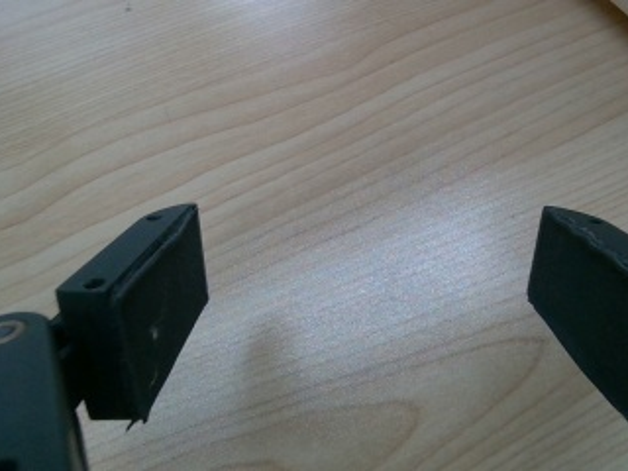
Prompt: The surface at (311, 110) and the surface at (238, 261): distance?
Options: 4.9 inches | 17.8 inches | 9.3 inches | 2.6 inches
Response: 2.6 inches

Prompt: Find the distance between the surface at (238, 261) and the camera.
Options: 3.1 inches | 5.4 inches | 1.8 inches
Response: 5.4 inches

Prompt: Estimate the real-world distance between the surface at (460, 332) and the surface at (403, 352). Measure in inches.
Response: 0.7 inches

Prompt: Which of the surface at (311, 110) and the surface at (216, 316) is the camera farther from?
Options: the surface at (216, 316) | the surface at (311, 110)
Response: the surface at (311, 110)

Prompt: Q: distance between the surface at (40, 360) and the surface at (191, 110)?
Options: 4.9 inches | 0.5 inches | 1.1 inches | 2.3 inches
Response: 4.9 inches

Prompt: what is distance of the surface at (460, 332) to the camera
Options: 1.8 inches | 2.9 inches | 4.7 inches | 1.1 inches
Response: 4.7 inches

